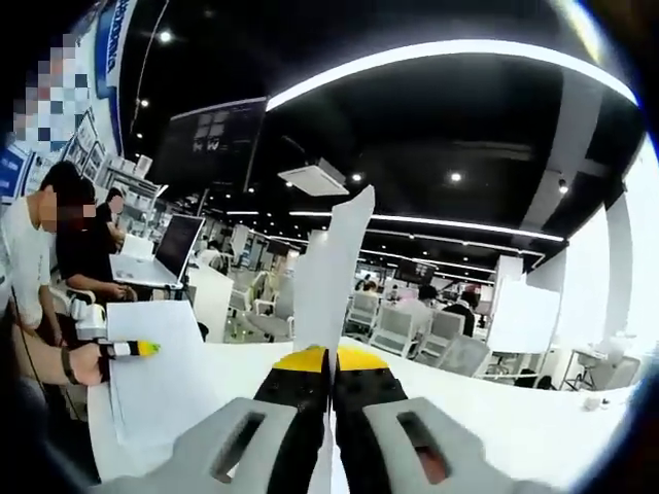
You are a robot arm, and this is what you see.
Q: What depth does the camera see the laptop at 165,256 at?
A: 0.70 m
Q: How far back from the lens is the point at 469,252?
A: 4.93 m
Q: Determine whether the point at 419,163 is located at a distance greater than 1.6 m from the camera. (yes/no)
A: yes
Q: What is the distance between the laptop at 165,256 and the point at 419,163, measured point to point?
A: 2.97 m
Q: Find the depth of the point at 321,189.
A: 3.77 m
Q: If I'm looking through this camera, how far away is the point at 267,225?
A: 5.69 m
